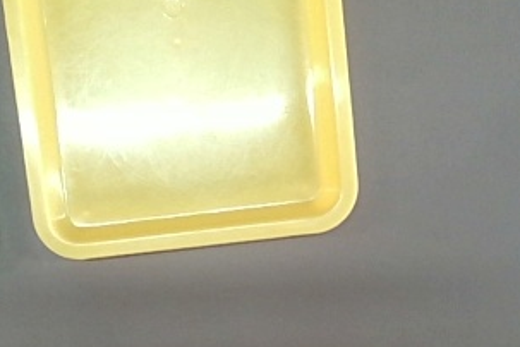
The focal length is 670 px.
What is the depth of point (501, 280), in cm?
56.9
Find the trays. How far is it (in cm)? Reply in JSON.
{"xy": [170, 47], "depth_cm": 54.6}
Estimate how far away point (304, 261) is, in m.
0.566
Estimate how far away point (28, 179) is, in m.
0.536
